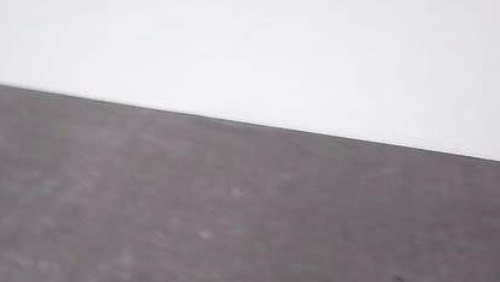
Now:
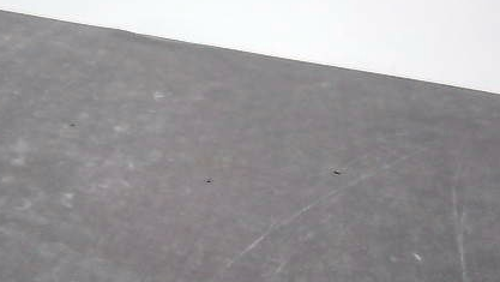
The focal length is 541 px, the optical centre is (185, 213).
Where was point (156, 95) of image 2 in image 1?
[234, 192]
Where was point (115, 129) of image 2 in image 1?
[201, 235]
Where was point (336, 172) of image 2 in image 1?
[398, 278]
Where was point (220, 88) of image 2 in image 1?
[291, 180]
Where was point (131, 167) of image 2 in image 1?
[217, 278]
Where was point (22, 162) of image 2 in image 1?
[128, 277]
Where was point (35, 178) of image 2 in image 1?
out of view
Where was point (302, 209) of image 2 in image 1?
out of view
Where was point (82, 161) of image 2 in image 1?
[176, 273]
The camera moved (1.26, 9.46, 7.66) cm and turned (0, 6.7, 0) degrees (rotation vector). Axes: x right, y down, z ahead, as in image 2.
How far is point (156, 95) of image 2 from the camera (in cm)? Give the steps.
In image 1: (234, 192)
Lens distortion: small
Corrected for the turn = (234, 192) rotated by (0, -6.7, 0) degrees = (171, 192)
Parallax in y = 192 − 95 = 97 px
Pixels from centre = 192 − 213 = -21 px
Depth = (focal length × move down − pixels from centre × move ahead) ÷ parallax = (541 × 9.46 − (-21) × 7.66) ÷ 97 = (5117.86 − (-160.86)) ÷ 97 = 5278.72 ÷ 97 = 54.4 cm
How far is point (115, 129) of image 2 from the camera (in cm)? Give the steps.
In image 1: (201, 235)
Lens distortion: small
Corrected for the turn = (201, 235) rotated by (0, -6.7, 0) degrees = (138, 235)
Parallax in y = 235 − 129 = 106 px
Pixels from centre = 235 − 213 = 22 px
Depth = (focal length × move down − pixels from centre × move ahead) ÷ parallax = (541 × 9.46 − 22 × 7.66) ÷ 106 = (5117.86 − 168.52) ÷ 106 = 4949.34 ÷ 106 = 46.7 cm
